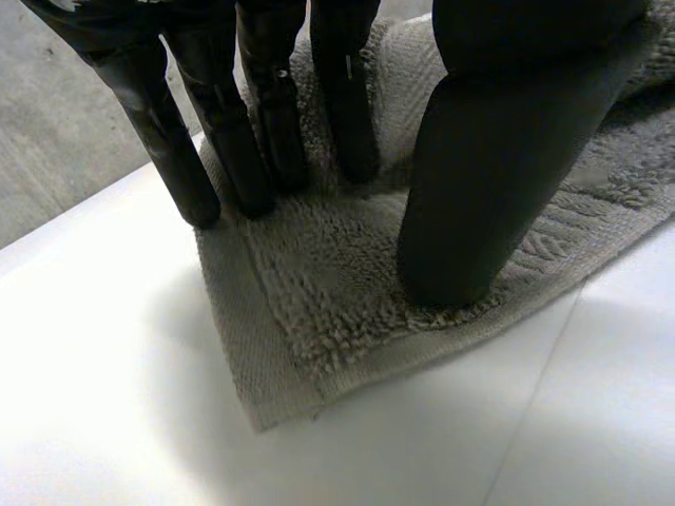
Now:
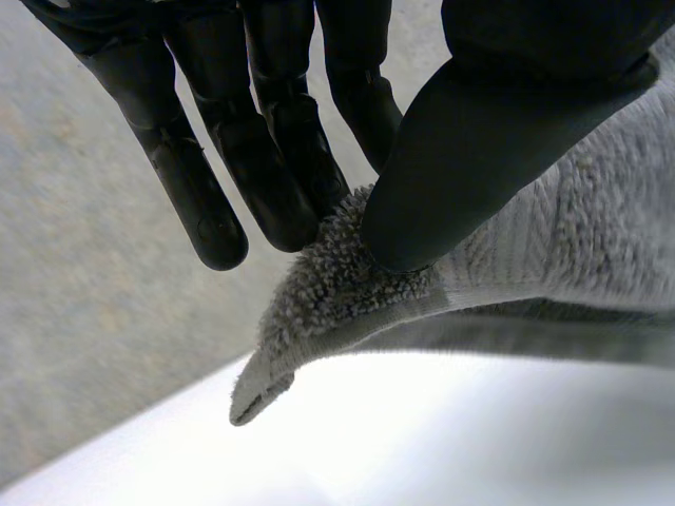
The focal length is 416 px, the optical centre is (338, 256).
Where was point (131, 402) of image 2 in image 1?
out of view
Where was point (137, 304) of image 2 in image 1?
out of view
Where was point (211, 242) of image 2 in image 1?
moved
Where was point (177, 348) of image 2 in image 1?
out of view
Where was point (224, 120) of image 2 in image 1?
moved
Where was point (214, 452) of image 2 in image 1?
out of view
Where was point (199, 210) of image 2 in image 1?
moved
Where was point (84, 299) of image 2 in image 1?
out of view
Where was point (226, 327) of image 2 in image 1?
out of view
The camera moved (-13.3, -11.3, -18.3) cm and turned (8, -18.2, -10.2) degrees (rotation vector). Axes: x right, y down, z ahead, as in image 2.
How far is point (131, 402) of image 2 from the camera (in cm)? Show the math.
Match in image 1: out of view, so can't triangulate
Depth by eye ≈ 61.4 cm
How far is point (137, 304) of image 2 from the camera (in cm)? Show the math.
Match in image 1: out of view, so can't triangulate
Depth by eye ≈ 60.6 cm
